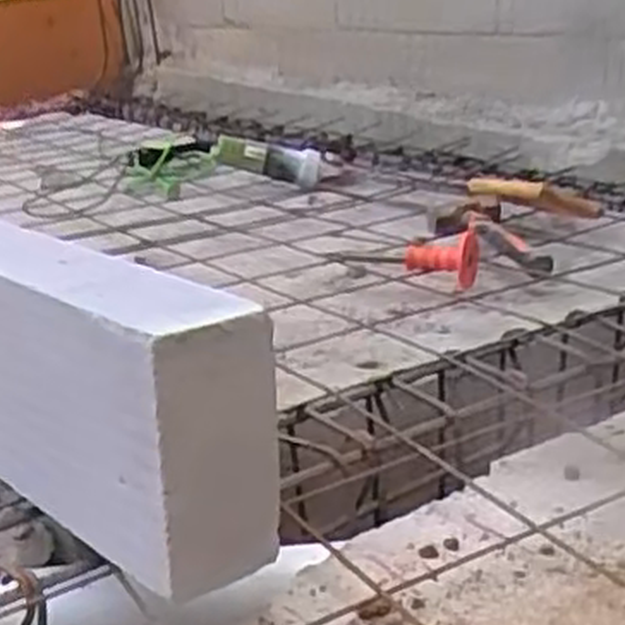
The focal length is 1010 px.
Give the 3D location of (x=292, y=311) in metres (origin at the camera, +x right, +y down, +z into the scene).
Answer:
(-0.030, 0.001, 1.475)

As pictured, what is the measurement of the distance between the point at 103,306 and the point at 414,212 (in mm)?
1331

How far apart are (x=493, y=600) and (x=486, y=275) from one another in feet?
2.657

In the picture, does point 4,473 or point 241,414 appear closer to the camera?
point 241,414

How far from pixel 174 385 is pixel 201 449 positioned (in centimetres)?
5.9

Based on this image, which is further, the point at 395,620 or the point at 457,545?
the point at 457,545

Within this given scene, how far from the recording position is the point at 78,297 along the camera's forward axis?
0.725m

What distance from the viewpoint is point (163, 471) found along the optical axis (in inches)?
26.16

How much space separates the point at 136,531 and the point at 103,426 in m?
0.080

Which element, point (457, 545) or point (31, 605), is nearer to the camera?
point (31, 605)

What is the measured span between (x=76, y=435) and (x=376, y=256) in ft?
2.958

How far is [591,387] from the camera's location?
1.105 metres

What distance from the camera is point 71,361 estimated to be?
29.40 inches

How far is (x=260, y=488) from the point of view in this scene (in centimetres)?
72.3

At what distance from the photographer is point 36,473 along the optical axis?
83.6cm

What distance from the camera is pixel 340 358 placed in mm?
1305

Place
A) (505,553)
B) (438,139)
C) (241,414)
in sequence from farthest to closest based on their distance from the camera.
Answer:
(438,139) → (505,553) → (241,414)

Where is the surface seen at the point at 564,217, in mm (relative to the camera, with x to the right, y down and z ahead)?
(443, -163, 1863)

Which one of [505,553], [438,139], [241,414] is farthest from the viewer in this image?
[438,139]

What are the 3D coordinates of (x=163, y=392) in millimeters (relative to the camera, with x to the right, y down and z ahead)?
(-97, 52, 654)

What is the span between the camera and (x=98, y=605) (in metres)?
0.909

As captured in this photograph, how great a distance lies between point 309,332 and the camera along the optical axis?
142.0cm

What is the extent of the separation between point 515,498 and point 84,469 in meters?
0.398
